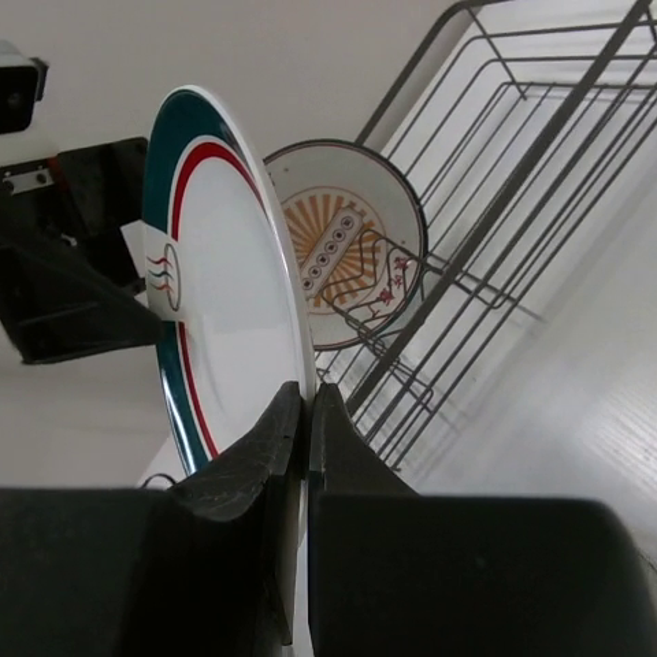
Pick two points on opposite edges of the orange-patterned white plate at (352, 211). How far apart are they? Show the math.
True size ~ 18.4 cm
Edges: (331, 140), (382, 330)
Apparent size = sqrt((382 - 331)**2 + (330 - 140)**2) = 197 px
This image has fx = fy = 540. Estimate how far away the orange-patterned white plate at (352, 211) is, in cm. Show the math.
Depth = focal length * true size / apparent size = 540 * 18.4 / 197 = 50.4 cm
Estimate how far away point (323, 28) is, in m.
0.675
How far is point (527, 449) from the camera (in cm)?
37.2
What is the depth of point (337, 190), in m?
0.492
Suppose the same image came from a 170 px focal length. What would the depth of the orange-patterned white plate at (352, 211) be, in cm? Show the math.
Depth = focal length * true size / apparent size = 170 * 18.4 / 197 = 15.9 cm
